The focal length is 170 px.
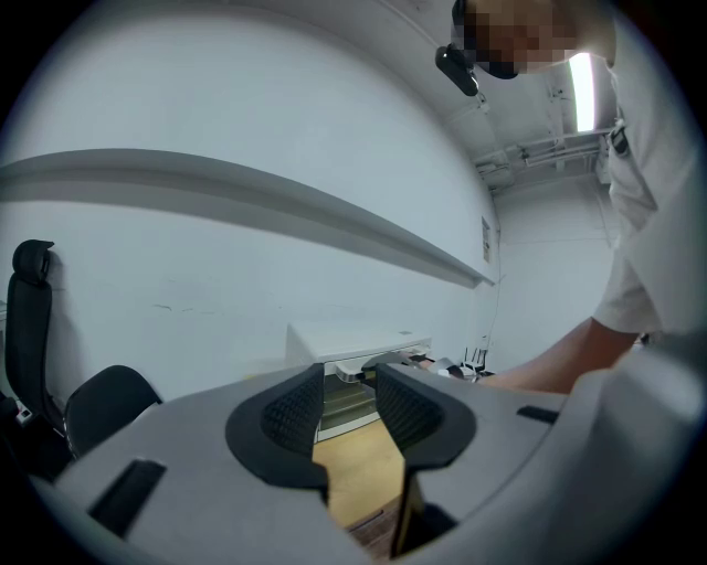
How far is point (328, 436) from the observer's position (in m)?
0.337

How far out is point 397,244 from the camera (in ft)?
3.469

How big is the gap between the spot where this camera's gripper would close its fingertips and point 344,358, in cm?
25.8

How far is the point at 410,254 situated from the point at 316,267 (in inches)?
27.83

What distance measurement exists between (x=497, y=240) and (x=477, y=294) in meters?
1.134

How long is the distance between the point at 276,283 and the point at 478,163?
117.54 inches

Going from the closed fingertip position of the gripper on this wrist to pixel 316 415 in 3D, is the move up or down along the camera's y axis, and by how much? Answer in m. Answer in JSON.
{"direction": "down", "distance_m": 0.038}

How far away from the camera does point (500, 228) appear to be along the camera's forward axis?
2.204 m

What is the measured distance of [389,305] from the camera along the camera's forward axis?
1.024 m

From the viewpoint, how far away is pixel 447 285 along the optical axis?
149.4 centimetres

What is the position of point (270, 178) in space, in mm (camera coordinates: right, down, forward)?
(-293, -371, 493)

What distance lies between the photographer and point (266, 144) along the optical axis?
0.443 meters

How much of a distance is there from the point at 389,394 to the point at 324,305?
0.704 meters

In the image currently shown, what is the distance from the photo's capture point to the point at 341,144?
61.6 cm

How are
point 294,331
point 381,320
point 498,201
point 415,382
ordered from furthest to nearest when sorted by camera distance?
point 498,201 > point 381,320 > point 294,331 > point 415,382

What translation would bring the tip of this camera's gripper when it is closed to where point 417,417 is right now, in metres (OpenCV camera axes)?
(0.024, 0.015, -0.042)

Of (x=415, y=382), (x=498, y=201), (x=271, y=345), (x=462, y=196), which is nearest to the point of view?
(x=415, y=382)

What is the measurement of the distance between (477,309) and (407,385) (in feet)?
8.484

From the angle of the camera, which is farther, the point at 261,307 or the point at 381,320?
the point at 381,320

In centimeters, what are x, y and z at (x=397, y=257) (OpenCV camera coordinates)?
(28.5, -16.8, 106.0)

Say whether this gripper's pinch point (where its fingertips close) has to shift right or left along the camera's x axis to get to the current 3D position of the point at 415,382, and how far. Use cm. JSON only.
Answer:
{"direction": "right", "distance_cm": 2.6}

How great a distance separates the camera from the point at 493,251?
6.659 feet

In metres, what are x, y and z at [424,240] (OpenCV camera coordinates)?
(0.440, -0.268, 0.966)

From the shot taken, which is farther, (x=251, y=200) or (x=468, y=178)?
(x=468, y=178)

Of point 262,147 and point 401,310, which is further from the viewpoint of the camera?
point 401,310

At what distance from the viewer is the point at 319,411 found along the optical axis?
9.8 centimetres

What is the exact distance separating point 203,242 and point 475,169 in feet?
10.045
